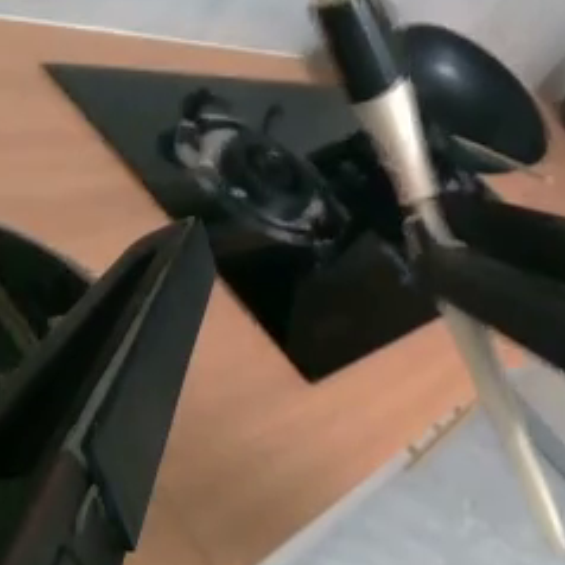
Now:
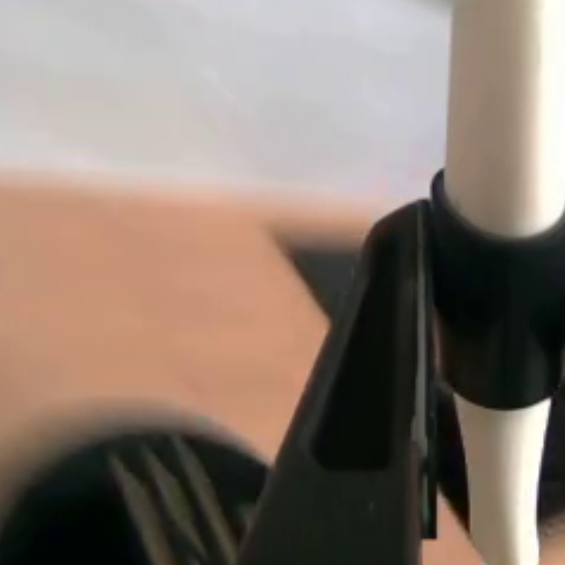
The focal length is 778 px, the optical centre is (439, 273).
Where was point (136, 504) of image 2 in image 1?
out of view
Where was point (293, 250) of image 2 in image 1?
[47, 63]
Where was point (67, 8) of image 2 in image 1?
out of view
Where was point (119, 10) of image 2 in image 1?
out of view
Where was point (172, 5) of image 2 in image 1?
out of view
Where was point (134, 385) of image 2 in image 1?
out of view
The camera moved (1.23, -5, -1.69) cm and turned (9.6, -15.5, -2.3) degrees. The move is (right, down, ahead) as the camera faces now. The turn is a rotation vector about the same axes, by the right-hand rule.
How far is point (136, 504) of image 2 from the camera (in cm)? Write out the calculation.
In image 1: out of view, so can't triangulate
Depth ≈ 31.5 cm
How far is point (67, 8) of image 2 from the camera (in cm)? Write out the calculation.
In image 1: out of view, so can't triangulate
Depth ≈ 67.2 cm
